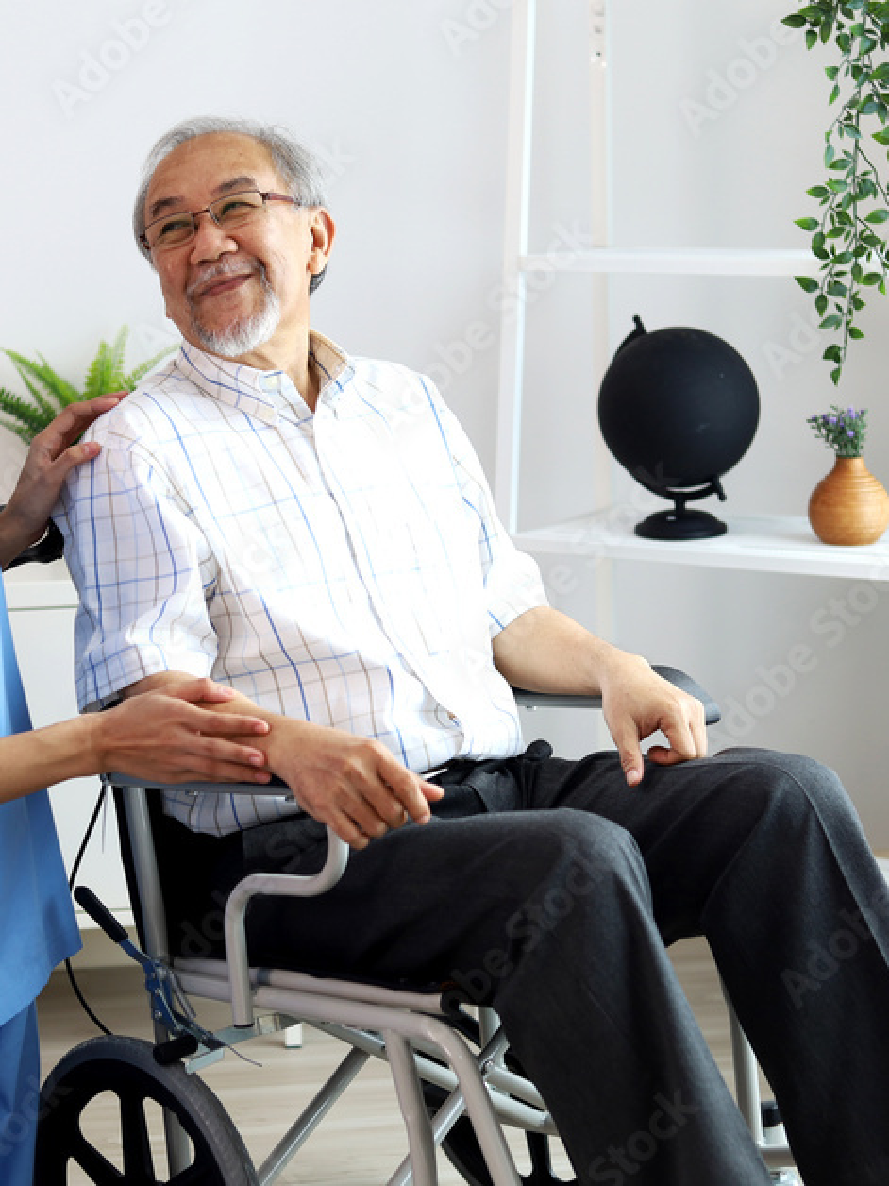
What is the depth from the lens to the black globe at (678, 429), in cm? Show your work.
Opposite edges: (678, 326), (678, 541)
Real size across the line of sight ≈ 30.5 cm
Apparent size = 541 - 326 = 215 px
Focal length ≈ 1640 px
Depth = focal length * real size / apparent size = 1640 * 30.5 / 215 = 232.7 cm
